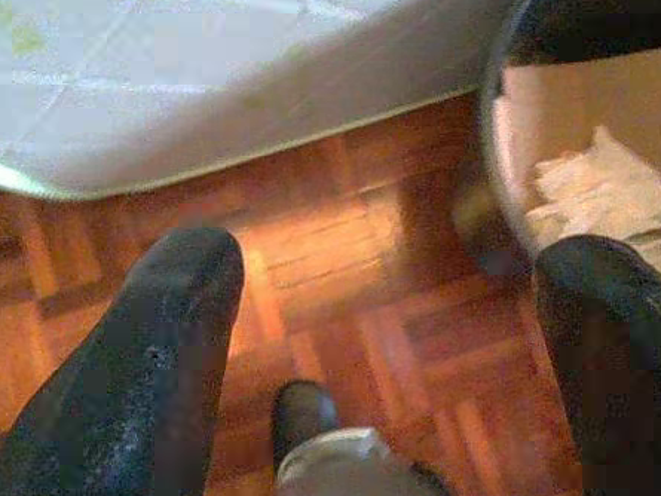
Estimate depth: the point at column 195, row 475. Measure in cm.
7.7 cm or so.
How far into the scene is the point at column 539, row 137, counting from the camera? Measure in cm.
Somewhere near 48.9 cm.
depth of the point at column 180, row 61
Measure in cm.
Around 37.9 cm.
